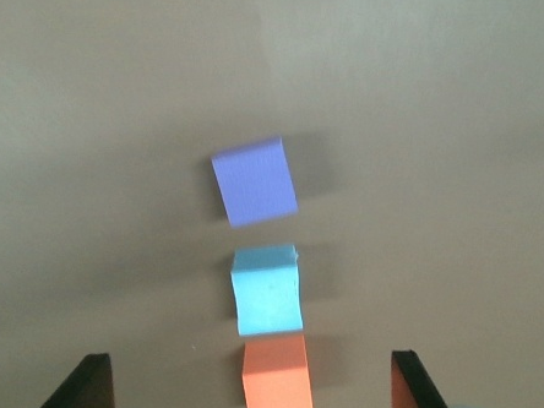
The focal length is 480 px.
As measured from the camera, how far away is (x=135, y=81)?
436 millimetres

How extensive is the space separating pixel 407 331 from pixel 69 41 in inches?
17.33

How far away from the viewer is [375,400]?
1.735ft

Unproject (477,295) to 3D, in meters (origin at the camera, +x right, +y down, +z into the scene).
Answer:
(0.215, 0.096, 0.493)

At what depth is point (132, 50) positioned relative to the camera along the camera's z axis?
1.405 feet

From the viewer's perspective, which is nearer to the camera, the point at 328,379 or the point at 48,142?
the point at 48,142

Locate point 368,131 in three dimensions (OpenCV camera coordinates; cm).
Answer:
(9.1, -6.9, 44.7)

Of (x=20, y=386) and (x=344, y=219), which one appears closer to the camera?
(x=344, y=219)

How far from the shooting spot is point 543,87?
43.3 centimetres

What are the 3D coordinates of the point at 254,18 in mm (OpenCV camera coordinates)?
(-16, -166, 419)

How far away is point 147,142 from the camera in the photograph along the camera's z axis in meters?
0.451

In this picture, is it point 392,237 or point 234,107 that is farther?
point 392,237

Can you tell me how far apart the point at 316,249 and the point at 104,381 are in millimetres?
347

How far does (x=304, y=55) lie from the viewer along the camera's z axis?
16.83 inches

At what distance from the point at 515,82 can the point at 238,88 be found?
259 mm

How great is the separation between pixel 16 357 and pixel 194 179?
10.99 inches

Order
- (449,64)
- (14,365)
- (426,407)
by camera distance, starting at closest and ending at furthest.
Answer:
(426,407), (449,64), (14,365)

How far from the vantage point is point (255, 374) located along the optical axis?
0.456 m

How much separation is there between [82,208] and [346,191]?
10.21 inches

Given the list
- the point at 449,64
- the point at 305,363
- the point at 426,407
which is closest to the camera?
the point at 426,407

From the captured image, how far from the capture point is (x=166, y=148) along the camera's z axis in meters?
0.453

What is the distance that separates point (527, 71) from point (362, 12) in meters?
0.165

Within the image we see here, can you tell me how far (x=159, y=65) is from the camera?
43.1cm
